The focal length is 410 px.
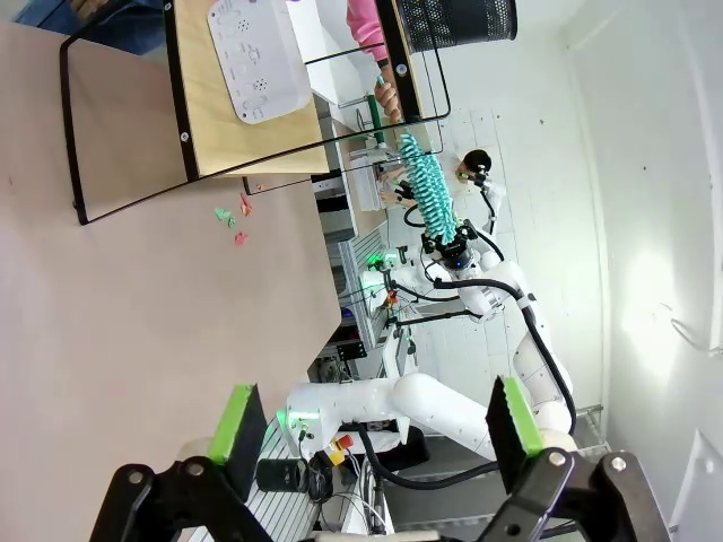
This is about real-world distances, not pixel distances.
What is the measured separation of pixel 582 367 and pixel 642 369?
3.000 feet

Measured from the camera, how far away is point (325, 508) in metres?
1.111

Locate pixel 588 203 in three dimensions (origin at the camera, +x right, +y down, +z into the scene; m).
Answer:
(2.022, -0.656, 3.260)

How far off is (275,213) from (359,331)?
4.702ft

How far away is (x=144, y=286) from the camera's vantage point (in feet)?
1.427

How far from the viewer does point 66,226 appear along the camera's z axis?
0.328 metres

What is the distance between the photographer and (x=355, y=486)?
1190mm

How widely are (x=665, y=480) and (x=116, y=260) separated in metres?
3.531

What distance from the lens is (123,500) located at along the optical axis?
0.251 feet

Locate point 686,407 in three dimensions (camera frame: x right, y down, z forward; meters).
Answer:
(2.145, 0.862, 2.010)

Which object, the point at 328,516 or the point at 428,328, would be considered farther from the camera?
the point at 428,328

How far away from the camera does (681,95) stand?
60.98 inches

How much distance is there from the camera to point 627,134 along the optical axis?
234.6cm

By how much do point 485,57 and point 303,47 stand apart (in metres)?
2.617

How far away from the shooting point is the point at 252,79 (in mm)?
357

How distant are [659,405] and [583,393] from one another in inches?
50.04

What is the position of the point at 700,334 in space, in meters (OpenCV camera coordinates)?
(2.017, 0.345, 1.830)

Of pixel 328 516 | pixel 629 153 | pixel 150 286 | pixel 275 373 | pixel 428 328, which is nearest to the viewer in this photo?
pixel 150 286

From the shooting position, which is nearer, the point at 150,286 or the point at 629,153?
the point at 150,286

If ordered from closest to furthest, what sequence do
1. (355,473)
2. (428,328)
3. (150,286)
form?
(150,286) < (355,473) < (428,328)

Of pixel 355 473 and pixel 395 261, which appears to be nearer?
pixel 355 473

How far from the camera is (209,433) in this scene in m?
0.500

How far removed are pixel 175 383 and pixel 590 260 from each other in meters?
3.731
